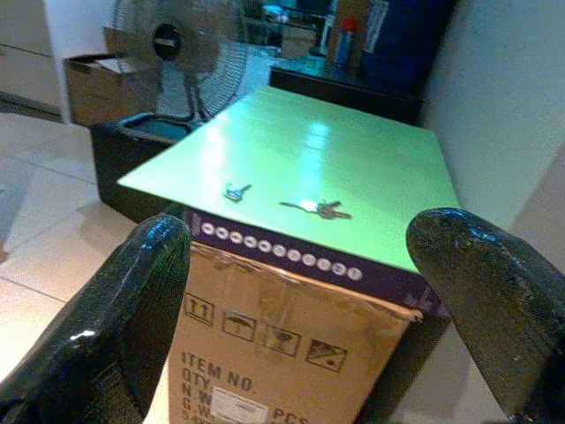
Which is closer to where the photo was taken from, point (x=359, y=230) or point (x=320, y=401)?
Looking at point (x=359, y=230) and point (x=320, y=401), what sits nearer the lens is point (x=359, y=230).

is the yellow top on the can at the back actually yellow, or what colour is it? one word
red

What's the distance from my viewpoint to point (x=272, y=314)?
From the lens, point (x=272, y=314) is about 45.3 cm away.

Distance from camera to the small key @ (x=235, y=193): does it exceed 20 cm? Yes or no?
yes

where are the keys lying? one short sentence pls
The keys are on top of the flat green surface.

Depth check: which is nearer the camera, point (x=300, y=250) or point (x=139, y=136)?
In the comparison between point (x=300, y=250) and point (x=139, y=136), the closer to the camera is point (x=300, y=250).

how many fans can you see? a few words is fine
just one

